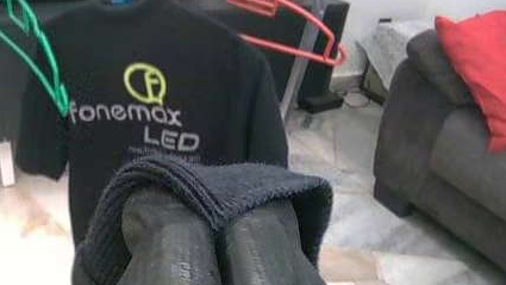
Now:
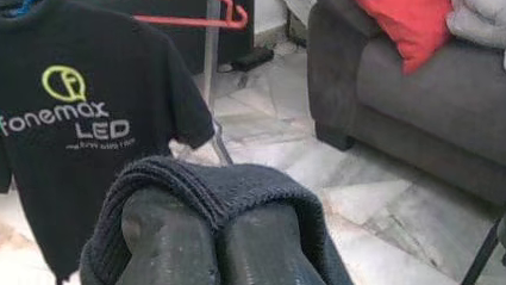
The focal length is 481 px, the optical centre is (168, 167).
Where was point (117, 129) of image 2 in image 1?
[186, 142]
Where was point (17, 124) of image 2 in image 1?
[87, 114]
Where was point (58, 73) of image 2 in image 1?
[143, 71]
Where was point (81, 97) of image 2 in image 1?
[159, 100]
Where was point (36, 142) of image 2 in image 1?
[100, 136]
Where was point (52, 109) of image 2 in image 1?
[126, 106]
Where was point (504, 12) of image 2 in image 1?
out of view
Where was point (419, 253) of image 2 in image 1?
out of view
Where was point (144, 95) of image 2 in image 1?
[225, 113]
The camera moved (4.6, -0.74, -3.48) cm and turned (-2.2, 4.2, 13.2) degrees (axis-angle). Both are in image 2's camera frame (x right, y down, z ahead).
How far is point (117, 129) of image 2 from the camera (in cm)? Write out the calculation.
Match in image 1: (186, 142)
Lens distortion: small
Without the rotation = (186, 142) rotated by (2.2, -4.2, -13.2) degrees = (143, 124)
Shift in x = 143 - 117 = 26 px
Pixels from centre = 143 - 168 = -25 px
Depth = (focal length * move right - pixels from centre * move ahead) / shift = (481 * 4.6 - (-25) * (-3.48)) / 26 = (2212.6 - 87) / 26 = 2125.6 / 26 = 81.8 cm
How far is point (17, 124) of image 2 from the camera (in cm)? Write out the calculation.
Match in image 1: (87, 114)
Lens distortion: small
Without the rotation = (87, 114) rotated by (2.2, -4.2, -13.2) degrees = (38, 119)
Shift in x = 38 - 17 = 21 px
Pixels from centre = 38 - 168 = -130 px
Depth = (focal length * move right - pixels from centre * move ahead) / shift = (481 * 4.6 - (-130) * (-3.48)) / 21 = (2212.6 - 452.4) / 21 = 1760.2 / 21 = 83.8 cm
